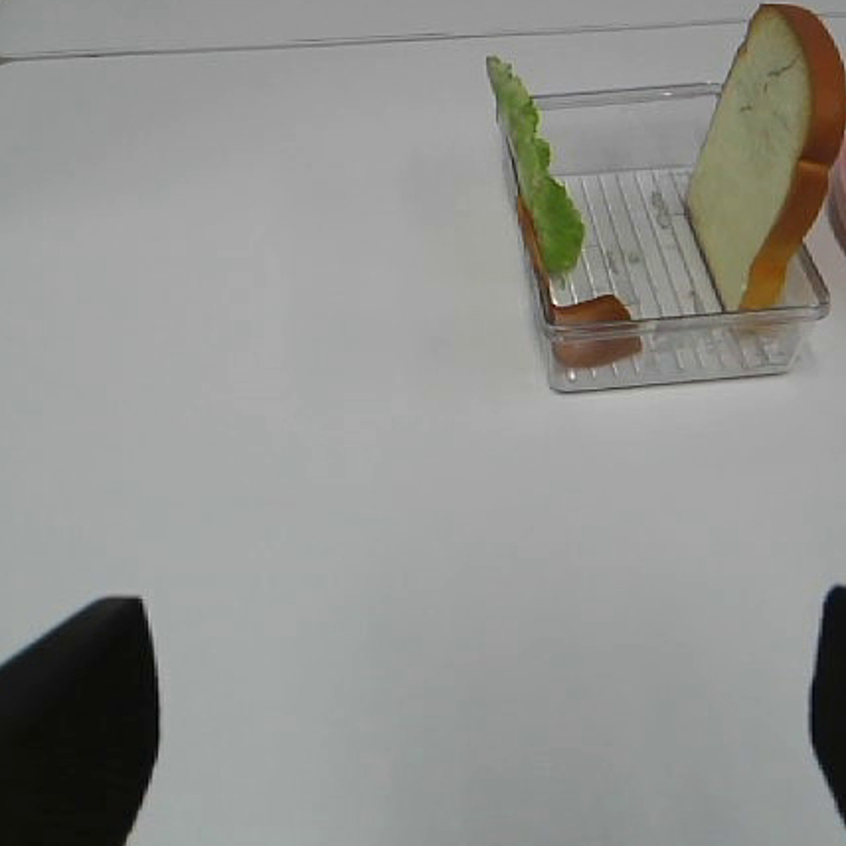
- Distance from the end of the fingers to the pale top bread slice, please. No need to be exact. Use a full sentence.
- The straight-line distance between the gripper tips and the pale top bread slice is 387 mm.
